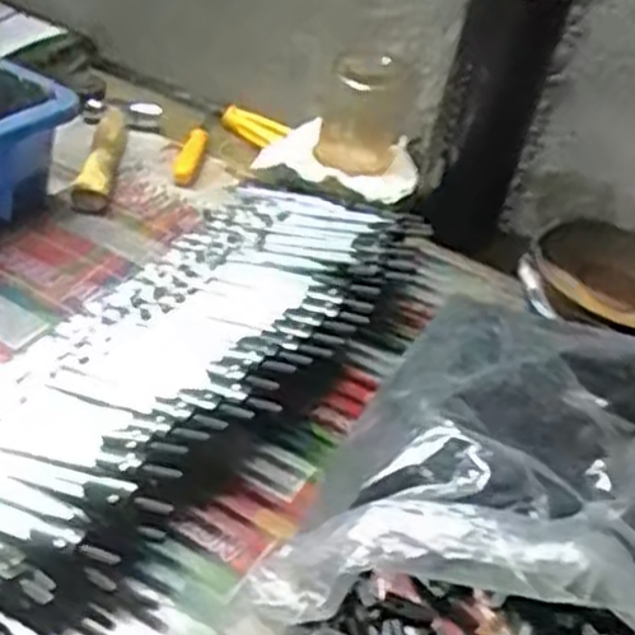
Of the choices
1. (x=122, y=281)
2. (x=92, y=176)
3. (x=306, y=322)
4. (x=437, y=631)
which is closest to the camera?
(x=437, y=631)

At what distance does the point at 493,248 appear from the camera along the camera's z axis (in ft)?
2.222

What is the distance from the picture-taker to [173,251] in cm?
57.9

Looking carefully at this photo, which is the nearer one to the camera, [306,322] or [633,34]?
[306,322]

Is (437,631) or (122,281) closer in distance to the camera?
(437,631)

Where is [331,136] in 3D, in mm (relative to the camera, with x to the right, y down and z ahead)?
(10, -136, 694)

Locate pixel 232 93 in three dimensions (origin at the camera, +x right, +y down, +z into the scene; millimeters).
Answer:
(-70, -184, 752)

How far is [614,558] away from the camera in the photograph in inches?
13.62

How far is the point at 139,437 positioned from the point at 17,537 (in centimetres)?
6.9

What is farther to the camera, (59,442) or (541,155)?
(541,155)

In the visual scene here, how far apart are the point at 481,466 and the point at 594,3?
0.383 m

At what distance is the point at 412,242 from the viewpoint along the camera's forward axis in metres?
0.598

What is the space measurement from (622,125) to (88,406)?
417 millimetres

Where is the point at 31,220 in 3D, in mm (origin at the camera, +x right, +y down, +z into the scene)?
(-186, -63, 586)

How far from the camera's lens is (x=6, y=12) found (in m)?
0.723

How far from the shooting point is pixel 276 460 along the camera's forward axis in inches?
18.42

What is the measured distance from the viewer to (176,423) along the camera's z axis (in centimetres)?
41.8

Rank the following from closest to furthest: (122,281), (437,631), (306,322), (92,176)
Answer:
(437,631), (306,322), (122,281), (92,176)

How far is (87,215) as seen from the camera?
622 millimetres

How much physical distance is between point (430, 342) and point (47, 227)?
0.268 meters

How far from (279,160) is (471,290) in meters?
0.178

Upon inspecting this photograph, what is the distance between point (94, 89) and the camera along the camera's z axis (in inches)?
28.49

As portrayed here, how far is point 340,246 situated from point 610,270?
0.211m
